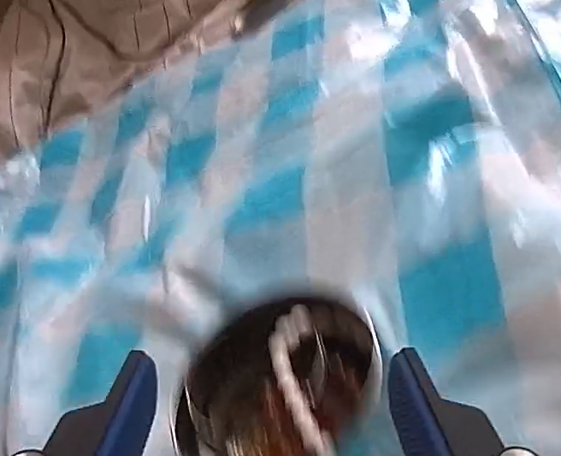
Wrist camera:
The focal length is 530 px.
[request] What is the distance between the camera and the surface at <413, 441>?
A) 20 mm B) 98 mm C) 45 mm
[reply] B)
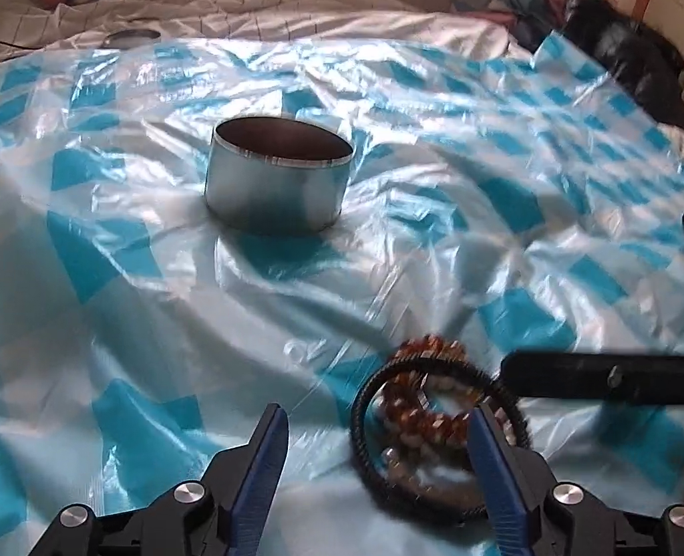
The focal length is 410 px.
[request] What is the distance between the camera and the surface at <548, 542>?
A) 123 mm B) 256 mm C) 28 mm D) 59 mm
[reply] D)
